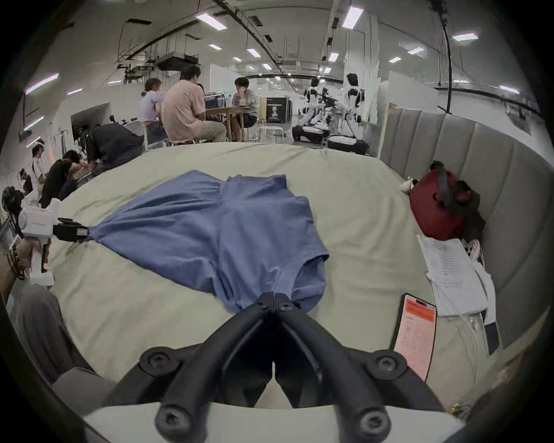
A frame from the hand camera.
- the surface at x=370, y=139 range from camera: 279.5 cm
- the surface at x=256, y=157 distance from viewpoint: 66.9 cm
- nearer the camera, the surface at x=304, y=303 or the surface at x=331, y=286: the surface at x=304, y=303
